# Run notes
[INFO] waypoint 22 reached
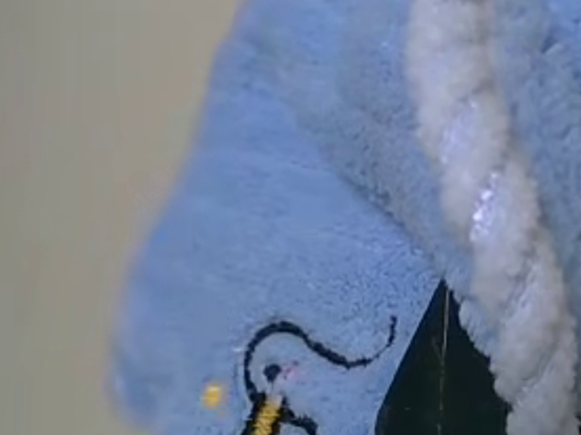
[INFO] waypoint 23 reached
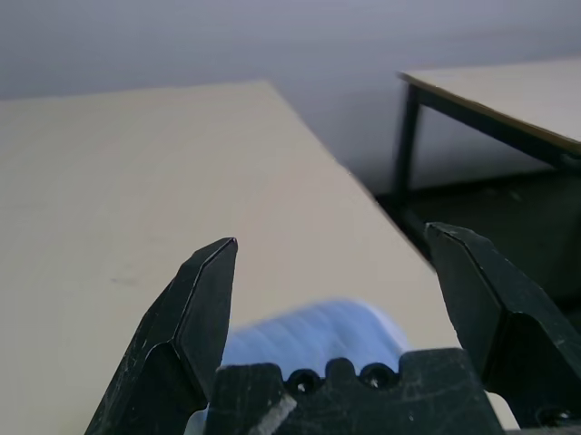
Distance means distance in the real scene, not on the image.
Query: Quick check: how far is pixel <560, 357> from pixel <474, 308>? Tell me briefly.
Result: About 2.4cm.
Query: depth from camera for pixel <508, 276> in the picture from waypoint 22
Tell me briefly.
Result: Maybe 8.2cm.
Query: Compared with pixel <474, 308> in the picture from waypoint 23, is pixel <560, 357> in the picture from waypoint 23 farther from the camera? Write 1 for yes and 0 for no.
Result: 0
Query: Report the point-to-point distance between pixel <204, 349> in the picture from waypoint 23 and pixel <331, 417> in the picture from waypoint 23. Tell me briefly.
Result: Roughly 4.1cm in a straight line.
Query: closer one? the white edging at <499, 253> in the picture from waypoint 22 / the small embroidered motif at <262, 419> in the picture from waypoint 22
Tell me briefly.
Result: The white edging, I think.
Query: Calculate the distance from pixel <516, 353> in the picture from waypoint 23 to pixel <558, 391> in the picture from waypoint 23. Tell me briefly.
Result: The distance is about 1.2cm.
